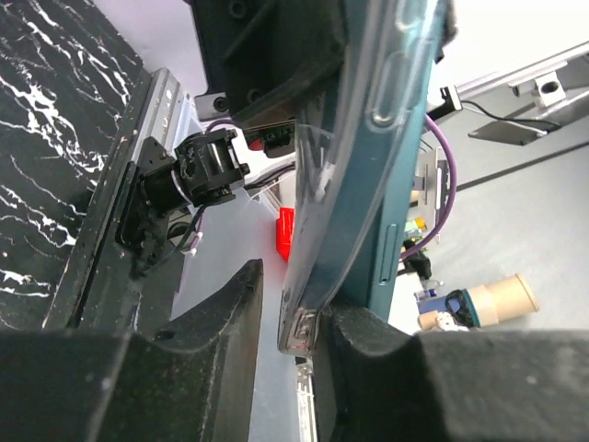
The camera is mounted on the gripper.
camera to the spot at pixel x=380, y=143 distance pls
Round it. Roughly 3 inches.
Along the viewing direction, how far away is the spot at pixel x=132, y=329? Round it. Roughly 16 inches.
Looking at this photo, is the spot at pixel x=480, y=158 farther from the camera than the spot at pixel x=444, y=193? Yes.
